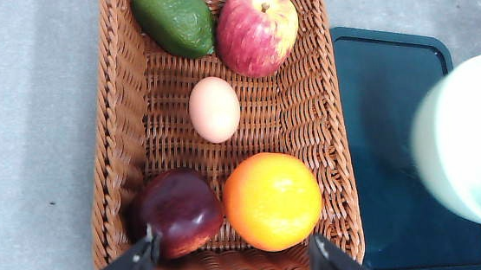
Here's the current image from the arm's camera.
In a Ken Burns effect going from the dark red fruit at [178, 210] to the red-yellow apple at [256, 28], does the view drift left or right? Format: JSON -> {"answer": "right"}
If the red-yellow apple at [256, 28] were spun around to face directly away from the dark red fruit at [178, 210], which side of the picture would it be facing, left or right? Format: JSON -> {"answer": "right"}
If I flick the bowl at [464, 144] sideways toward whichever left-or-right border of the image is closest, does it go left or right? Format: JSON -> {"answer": "right"}
